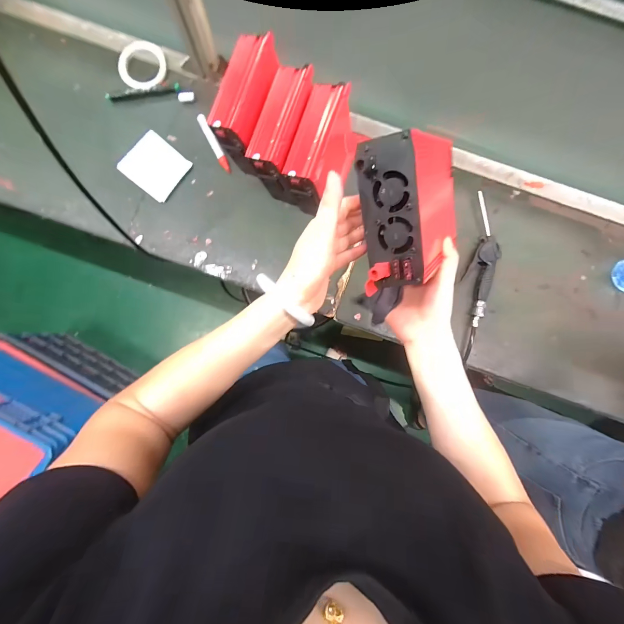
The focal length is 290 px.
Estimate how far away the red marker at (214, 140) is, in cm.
62.5
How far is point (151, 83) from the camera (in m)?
0.621
